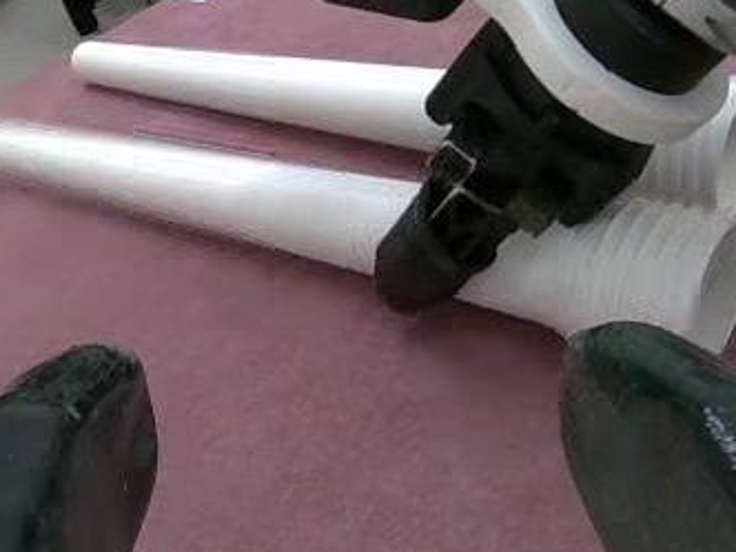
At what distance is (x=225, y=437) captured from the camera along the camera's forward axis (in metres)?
0.289

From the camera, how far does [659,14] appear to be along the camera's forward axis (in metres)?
0.217

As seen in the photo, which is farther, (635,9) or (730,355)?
(730,355)

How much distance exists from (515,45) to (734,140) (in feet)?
0.371

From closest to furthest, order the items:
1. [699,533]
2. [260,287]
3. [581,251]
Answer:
[699,533]
[581,251]
[260,287]

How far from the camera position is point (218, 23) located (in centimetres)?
62.6

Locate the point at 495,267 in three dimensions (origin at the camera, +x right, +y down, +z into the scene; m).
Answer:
(0.039, -0.003, 0.284)

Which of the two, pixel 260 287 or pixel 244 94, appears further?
pixel 244 94

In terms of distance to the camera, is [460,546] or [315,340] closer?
[460,546]

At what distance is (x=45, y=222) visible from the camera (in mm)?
438

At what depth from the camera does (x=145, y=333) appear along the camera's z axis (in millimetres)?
343

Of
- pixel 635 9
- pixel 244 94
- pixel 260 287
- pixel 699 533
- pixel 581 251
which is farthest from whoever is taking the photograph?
pixel 244 94

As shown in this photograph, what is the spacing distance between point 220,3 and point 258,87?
0.251 meters

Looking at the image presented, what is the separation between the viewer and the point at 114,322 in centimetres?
35.5

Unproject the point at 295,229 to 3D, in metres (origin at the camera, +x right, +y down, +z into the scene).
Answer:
(-0.028, -0.018, 0.342)

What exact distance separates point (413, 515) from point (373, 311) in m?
0.092

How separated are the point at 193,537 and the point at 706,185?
19.3cm

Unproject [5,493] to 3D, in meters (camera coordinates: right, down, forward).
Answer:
(-0.027, 0.016, 0.064)

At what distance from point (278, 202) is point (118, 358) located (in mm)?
257

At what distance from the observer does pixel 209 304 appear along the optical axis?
34.8 cm

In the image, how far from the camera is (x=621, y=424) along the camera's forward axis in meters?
0.088

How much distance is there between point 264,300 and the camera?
0.343m

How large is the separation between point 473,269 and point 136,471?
0.641ft
